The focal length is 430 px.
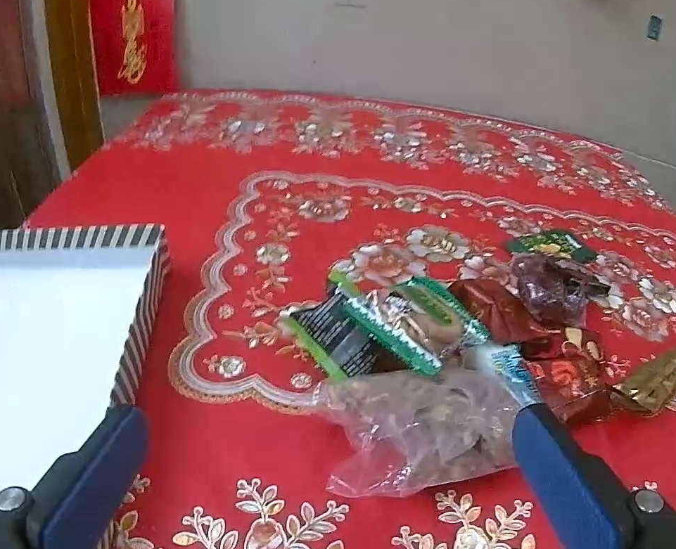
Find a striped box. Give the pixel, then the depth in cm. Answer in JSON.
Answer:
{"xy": [138, 328], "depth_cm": 23.2}

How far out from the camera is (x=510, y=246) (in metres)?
0.378

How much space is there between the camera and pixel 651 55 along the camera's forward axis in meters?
0.578

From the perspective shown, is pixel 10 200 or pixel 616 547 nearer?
pixel 616 547

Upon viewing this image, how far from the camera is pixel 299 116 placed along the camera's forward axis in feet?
1.926

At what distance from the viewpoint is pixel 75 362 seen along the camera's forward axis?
0.236 meters

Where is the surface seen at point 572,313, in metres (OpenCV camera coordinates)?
(0.177, 0.029, 0.291)

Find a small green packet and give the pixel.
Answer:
[548, 243]

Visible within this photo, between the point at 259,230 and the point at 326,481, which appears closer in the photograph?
the point at 326,481

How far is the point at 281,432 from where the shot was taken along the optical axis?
0.224 m

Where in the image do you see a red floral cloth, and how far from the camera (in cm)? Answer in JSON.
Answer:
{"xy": [265, 524], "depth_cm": 18.3}

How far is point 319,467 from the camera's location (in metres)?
0.211

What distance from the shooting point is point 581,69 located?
62.3 cm

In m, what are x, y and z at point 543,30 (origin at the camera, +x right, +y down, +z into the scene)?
(0.349, -0.415, 0.589)

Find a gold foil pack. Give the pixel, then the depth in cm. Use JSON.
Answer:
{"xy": [672, 373], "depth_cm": 23.8}

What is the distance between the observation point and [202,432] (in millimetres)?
218

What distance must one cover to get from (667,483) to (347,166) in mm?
431

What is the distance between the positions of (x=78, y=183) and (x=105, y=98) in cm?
38.9

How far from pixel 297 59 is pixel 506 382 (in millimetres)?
614

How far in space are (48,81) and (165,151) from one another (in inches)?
13.32

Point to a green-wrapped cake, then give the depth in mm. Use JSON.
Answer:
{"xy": [405, 323], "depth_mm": 229}

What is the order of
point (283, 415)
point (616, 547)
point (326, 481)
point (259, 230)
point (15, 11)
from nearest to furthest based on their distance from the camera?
1. point (616, 547)
2. point (326, 481)
3. point (283, 415)
4. point (259, 230)
5. point (15, 11)
